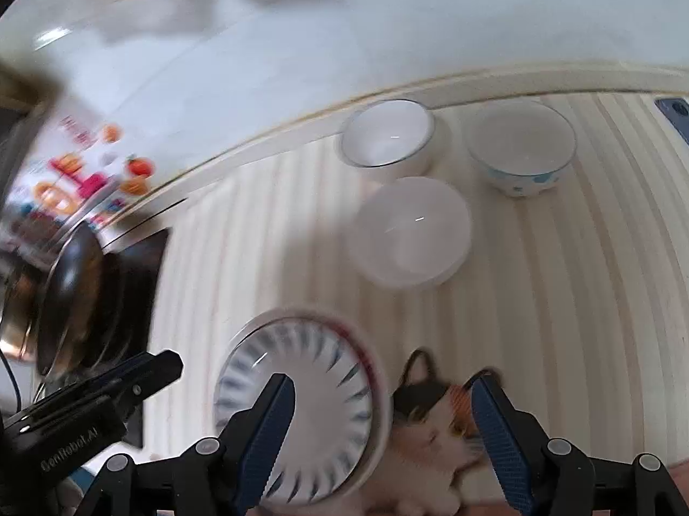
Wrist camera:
Any idea how wide the large white bowl at (409, 235) is?
a) 236 millimeters
b) 470 millimeters
c) 119 millimeters
Answer: c)
